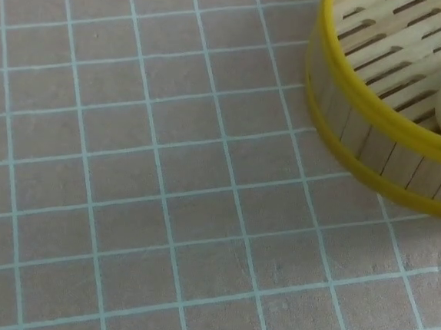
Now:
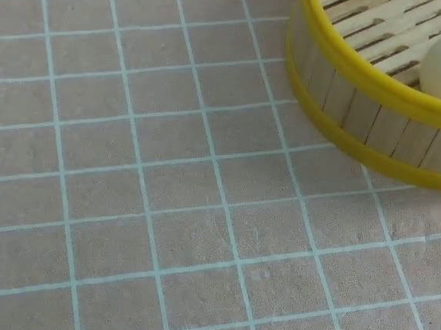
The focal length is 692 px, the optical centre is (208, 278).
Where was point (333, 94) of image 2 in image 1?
[350, 129]
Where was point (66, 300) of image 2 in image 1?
out of view
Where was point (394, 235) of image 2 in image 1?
[408, 266]
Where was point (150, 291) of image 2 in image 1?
[173, 322]
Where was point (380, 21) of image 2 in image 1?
[398, 48]
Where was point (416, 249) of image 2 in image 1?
[429, 279]
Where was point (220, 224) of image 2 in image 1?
[240, 255]
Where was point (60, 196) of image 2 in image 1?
[89, 229]
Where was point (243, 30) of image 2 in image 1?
[264, 55]
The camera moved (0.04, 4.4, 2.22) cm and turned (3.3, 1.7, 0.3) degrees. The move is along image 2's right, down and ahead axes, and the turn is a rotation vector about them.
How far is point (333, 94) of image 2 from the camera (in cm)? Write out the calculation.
In image 1: (350, 129)
Lens distortion: small
Corrected for the turn = (350, 129) rotated by (-3.3, -1.7, -0.3) degrees = (327, 170)
Disparity in y = 170 - 94 = 76 px
Pixels from centre = 170 - 278 = -108 px
Depth = (focal length * move down - pixels from centre * move ahead) / disparity = (692 * 4.4 - (-108) * 2.22) / 76 = (3044.8 - (-239.76)) / 76 = 3284.56 / 76 = 43.2 cm
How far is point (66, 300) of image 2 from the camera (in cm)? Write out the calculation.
In image 1: out of view, so can't triangulate
Depth ~ 38.7 cm
